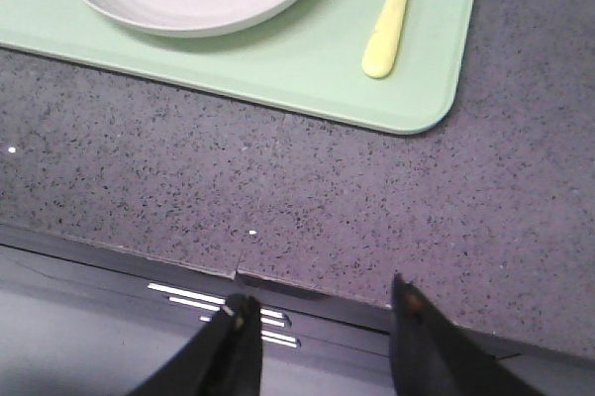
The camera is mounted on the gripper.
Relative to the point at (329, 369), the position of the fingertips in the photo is higher.
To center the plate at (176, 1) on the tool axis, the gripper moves 0.111 meters to the left and 0.076 meters up.
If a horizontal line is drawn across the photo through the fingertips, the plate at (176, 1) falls above it.
